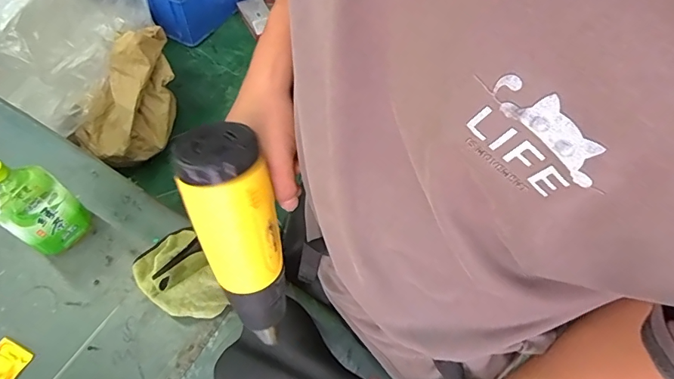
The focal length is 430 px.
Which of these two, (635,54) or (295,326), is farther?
(295,326)

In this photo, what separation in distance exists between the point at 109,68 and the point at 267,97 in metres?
1.295

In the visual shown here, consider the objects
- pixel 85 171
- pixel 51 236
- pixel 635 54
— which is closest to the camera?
pixel 635 54

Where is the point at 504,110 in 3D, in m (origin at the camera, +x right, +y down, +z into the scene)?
(0.063, -0.030, 0.166)

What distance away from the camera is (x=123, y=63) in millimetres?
1410

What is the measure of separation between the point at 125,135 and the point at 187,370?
104.7 cm

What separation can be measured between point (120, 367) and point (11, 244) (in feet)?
1.021

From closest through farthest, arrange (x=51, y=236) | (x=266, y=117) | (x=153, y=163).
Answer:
(x=266, y=117) → (x=51, y=236) → (x=153, y=163)

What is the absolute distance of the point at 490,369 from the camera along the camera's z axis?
44.1 cm

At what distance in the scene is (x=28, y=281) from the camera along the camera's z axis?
27.70 inches

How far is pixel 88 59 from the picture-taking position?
1509 mm

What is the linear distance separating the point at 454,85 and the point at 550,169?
0.162 ft

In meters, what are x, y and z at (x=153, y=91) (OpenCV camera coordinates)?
(-0.658, -0.353, 1.492)

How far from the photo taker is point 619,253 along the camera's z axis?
18.7cm

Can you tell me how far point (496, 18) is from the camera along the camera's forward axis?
149 mm

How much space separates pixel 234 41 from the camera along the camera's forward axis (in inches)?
78.14

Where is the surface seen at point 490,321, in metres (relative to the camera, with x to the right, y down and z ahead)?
(0.125, 0.108, 0.368)

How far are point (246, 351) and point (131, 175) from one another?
122.6 centimetres

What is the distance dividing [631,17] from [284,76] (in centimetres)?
29.1

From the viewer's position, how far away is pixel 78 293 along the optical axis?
2.270 ft

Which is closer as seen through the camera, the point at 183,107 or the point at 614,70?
the point at 614,70

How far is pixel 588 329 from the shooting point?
0.384 m

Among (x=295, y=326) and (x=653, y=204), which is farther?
(x=295, y=326)
